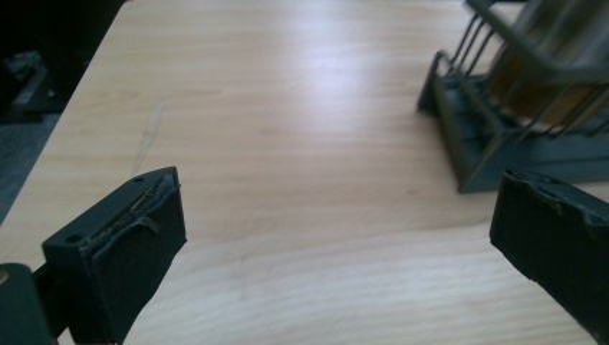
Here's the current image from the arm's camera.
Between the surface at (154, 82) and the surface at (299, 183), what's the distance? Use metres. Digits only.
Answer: 0.176
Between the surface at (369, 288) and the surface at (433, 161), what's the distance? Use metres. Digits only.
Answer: 0.116
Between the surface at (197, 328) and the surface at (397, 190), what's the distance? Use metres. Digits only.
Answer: 0.154
